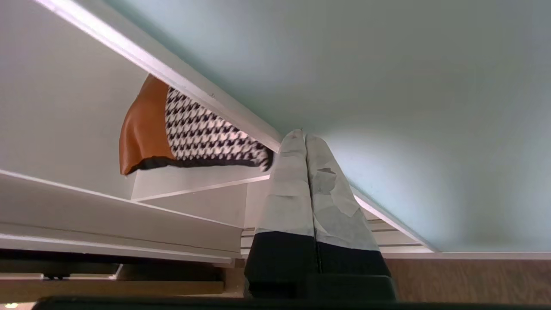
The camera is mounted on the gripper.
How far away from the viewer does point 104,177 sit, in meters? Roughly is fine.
Around 0.65 meters.

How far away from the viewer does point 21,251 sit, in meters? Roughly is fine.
Around 0.64 meters.

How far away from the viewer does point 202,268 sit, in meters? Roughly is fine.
Around 1.06 meters.

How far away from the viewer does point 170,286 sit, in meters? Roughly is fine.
Around 0.91 meters.

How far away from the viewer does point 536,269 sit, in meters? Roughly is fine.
Around 0.65 meters.

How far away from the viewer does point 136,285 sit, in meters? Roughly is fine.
Around 0.82 meters.

